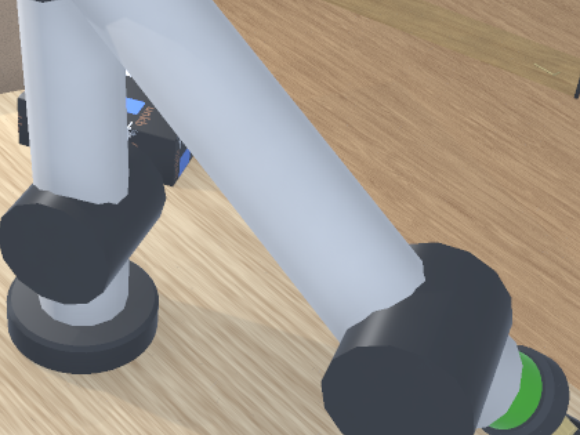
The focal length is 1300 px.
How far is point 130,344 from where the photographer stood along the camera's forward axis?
113.7cm

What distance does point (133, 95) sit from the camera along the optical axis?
54.17 inches

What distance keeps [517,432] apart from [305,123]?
0.920ft

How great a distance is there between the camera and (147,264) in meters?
1.26

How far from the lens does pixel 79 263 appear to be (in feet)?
3.48

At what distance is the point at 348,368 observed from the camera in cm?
83.8

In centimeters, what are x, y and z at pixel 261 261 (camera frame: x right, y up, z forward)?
(-2.8, -4.4, 128.1)

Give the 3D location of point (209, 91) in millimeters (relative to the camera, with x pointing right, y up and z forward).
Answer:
(-55, 85, 873)

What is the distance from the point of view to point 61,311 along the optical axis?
1129 millimetres

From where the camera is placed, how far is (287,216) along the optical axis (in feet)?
2.83

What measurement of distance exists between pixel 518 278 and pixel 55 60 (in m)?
1.50

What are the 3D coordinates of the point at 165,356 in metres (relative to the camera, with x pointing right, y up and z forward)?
(-0.112, -0.125, 1.166)

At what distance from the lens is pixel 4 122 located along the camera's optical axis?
141.8 cm

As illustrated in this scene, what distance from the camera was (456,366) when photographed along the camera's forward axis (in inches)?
32.20
